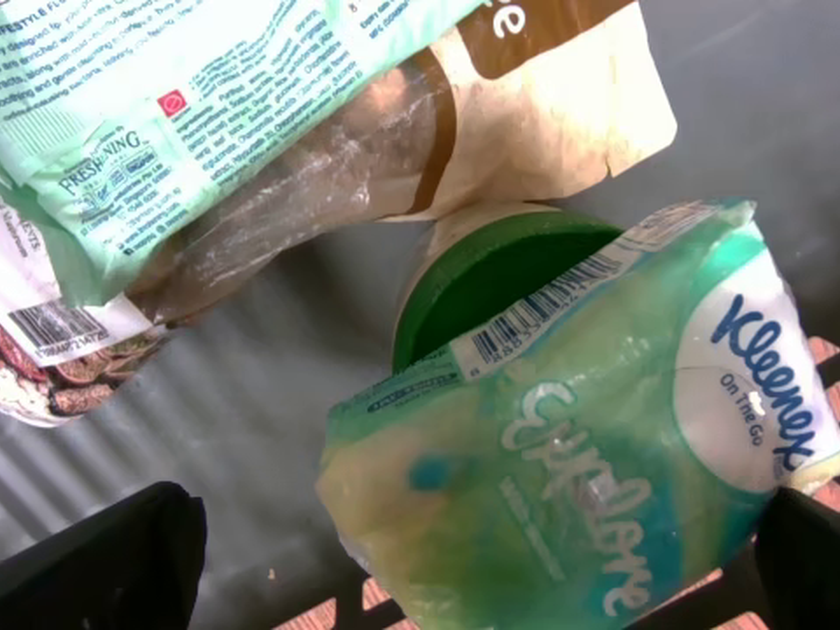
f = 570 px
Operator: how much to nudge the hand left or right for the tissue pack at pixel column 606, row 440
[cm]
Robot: Around 2.1 cm to the right.
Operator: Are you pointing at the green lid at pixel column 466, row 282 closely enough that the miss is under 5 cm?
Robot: Yep
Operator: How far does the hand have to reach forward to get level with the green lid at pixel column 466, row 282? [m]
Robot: Close to 0.025 m.
